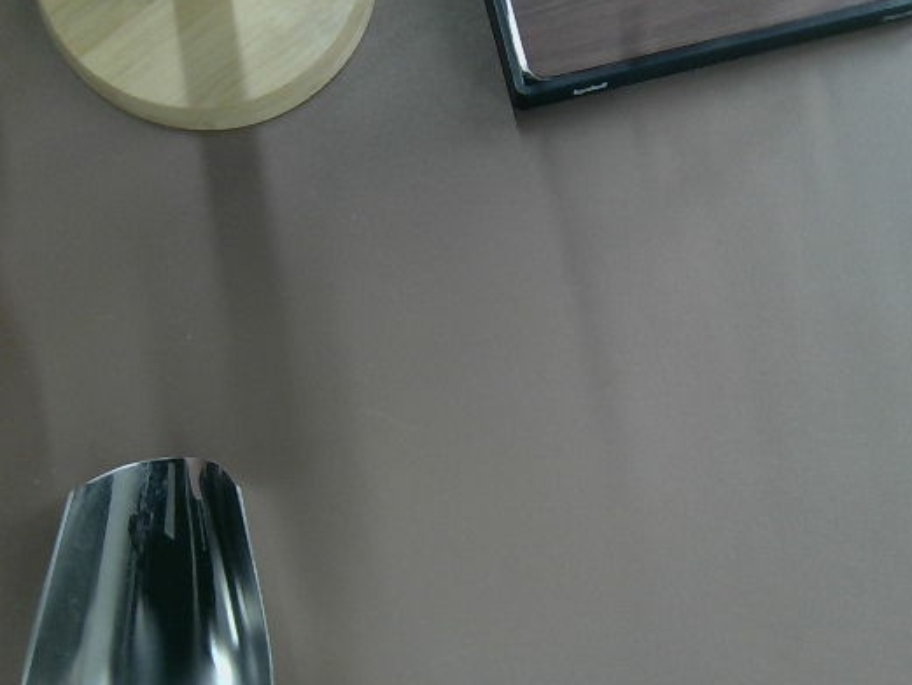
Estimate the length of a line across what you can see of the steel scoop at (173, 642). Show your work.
Actual span: about 9.0 cm
Edges: (32, 642), (266, 642)
Span in the image = 266 - 32 = 234 px
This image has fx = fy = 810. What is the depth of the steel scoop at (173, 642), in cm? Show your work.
Depth = focal length * actual span / span in the image = 810 * 9.0 / 234 = 31.2 cm
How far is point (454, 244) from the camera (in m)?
0.360
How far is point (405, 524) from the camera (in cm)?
35.3
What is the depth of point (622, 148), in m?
0.366
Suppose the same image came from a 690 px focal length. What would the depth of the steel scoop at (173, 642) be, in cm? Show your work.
Depth = focal length * actual span / span in the image = 690 * 9.0 / 234 = 26.5 cm
